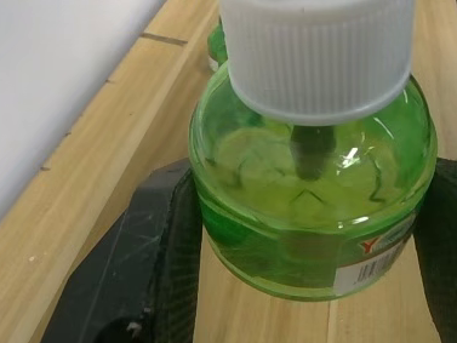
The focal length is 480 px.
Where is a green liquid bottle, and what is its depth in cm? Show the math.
Location: (320, 216)
Edges: (195, 177), (422, 195)
Apparent span = sqrt((422 - 195)^2 + (195 - 177)^2) = 228 px
Real span: about 3.7 cm
Distance from the camera = focal length * real span / apparent span = 480 * 3.7 / 228 = 7.8 cm
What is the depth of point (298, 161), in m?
0.071
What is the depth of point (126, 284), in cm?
6.1
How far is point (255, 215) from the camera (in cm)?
7.4
